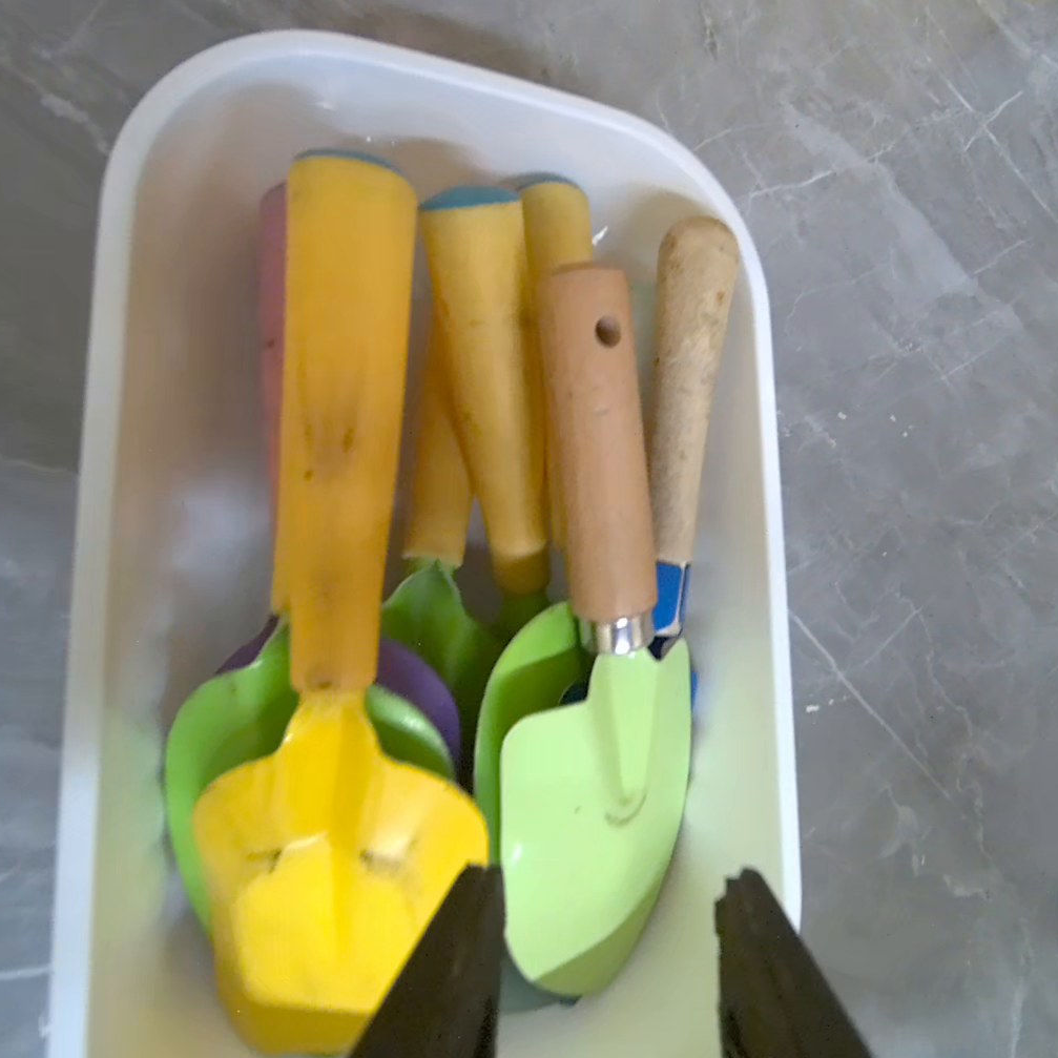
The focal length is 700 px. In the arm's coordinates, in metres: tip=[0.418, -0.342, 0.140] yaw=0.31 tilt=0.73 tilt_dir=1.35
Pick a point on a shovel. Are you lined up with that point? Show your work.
Shovel: at (596, 763)
Going straight down, the gripper lands at: (467, 794)
Error right in the picture: about 0.034 m
Error up in the picture: about 0.003 m
Picture right, in the arm's axes = (cos(yaw), sin(yaw)) = (cos(0.31), sin(0.31)) = (0.952, 0.305)
Picture up, in the arm's axes = (-sin(yaw), cos(yaw)) = (-0.305, 0.952)
Move = error right * picture right + error up * picture up = 0.034 * (0.952, 0.305) + 0.003 * (-0.305, 0.952) = (0.031, 0.013) m
Target = tip + move = (0.418, -0.342) + (0.031, 0.013) = (0.449, -0.329) m
Length of the move = sqrt(0.031^2 + 0.013^2) = 0.034 m
Lined up (within 0.02 m)? 0.034 >= 0.02, so no
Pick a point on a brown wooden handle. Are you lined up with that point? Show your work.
Brown wooden handle: at (588, 322)
Going straight down, the gripper lands at: (467, 794)
Error right in the picture: about 0.022 m
Error up in the picture: about 0.100 m
Picture right, in the arm's axes = (cos(yaw), sin(yaw)) = (cos(0.31), sin(0.31)) = (0.952, 0.305)
Picture up, in the arm's axes = (-sin(yaw), cos(yaw)) = (-0.305, 0.952)
Move = error right * picture right + error up * picture up = 0.022 * (0.952, 0.305) + 0.100 * (-0.305, 0.952) = (-0.010, 0.102) m
Target = tip + move = (0.418, -0.342) + (-0.010, 0.102) = (0.408, -0.240) m
Length of the move = sqrt((-0.010)^2 + 0.102^2) = 0.102 m
Lined up (within 0.02 m)? 0.102 >= 0.02, so no
